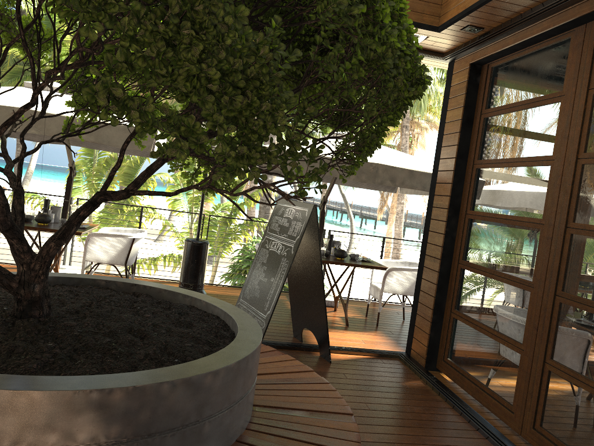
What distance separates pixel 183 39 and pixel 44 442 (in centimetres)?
115

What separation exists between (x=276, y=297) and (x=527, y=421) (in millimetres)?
2053

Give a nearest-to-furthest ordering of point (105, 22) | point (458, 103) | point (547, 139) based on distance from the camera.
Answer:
point (105, 22) < point (547, 139) < point (458, 103)

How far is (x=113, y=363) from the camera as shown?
5.68ft

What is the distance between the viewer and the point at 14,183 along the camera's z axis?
7.60ft

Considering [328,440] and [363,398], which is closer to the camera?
[328,440]

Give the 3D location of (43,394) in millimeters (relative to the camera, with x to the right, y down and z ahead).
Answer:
(-684, 490, 1390)

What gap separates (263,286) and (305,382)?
2.06 m

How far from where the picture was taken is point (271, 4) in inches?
56.2

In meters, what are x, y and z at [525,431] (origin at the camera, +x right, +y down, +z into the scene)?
(1.55, 1.47, 3.47)

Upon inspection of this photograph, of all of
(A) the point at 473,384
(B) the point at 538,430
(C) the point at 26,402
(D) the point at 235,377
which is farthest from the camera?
(A) the point at 473,384

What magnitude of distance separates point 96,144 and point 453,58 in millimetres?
4711

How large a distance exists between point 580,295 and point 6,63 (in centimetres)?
3421

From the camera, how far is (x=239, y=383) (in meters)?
1.87

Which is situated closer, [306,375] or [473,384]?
[306,375]

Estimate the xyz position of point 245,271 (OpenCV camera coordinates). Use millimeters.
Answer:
(-1221, 1385, 12228)

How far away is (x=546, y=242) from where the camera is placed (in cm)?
351

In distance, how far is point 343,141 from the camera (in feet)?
6.09

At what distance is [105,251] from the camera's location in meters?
5.58

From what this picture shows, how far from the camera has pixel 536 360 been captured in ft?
11.4

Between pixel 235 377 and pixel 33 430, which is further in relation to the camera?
pixel 235 377

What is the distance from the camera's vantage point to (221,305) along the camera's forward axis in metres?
2.63

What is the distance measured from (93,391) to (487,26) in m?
3.89
